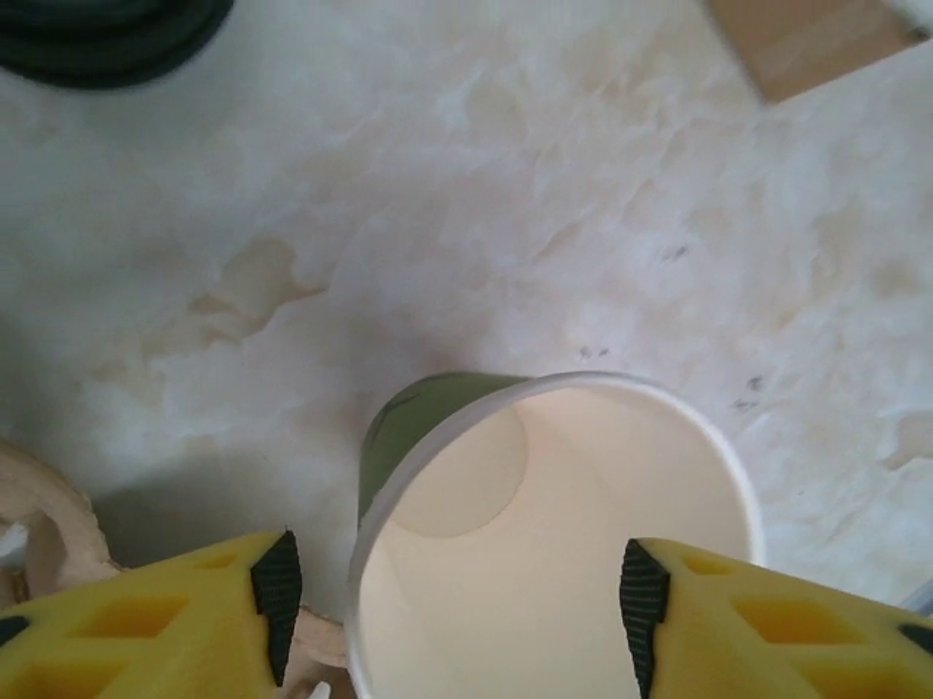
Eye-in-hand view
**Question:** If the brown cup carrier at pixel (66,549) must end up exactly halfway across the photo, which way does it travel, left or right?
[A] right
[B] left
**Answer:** [A] right

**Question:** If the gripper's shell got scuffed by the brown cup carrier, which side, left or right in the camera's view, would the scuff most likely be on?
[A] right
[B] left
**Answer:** [B] left

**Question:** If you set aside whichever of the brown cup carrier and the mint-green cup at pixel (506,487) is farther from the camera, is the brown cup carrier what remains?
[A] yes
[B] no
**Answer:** [A] yes

